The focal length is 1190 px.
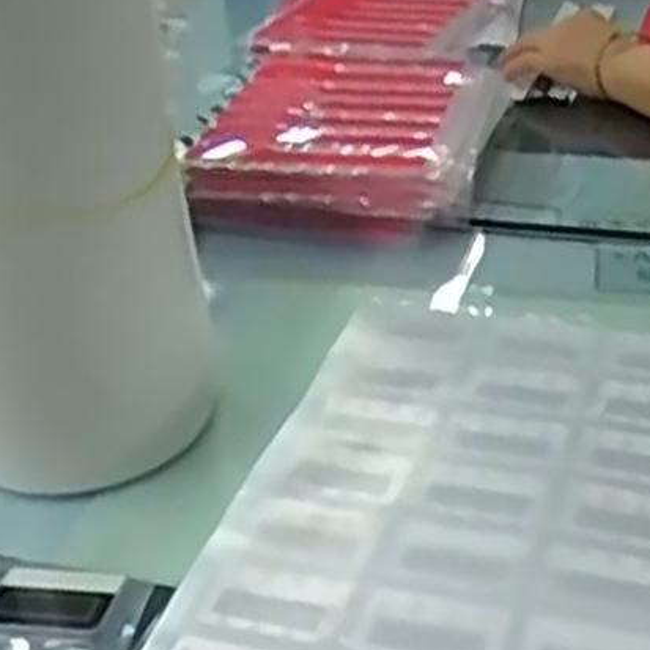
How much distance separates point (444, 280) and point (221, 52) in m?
0.705

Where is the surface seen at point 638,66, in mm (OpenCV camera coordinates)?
(254, -208, 958)

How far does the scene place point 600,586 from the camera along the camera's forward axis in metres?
0.444

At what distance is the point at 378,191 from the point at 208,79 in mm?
729

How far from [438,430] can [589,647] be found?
142 mm

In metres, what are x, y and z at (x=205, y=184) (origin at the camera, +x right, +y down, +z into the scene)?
(-0.079, -0.093, 0.808)

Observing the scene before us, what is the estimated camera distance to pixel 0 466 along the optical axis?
59.4 cm

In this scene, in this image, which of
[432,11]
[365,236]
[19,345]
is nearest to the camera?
[19,345]

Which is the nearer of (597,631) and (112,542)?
(597,631)

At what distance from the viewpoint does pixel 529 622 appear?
0.431 meters

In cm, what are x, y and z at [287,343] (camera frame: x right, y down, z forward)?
(-2.3, 1.2, 73.7)

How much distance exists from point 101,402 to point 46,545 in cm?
7.8

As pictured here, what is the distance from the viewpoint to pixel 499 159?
0.914 metres

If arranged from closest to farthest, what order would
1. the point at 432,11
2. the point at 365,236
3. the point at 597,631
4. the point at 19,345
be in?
1. the point at 597,631
2. the point at 19,345
3. the point at 365,236
4. the point at 432,11

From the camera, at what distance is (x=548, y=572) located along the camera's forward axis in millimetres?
452

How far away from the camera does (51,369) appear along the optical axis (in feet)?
1.829

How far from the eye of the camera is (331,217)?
2.598ft

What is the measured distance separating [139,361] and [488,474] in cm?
17.5

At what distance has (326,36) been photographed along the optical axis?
3.665ft

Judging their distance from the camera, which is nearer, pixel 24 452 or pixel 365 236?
pixel 24 452

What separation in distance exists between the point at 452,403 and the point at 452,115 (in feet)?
1.218

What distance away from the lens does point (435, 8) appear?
1.134 meters
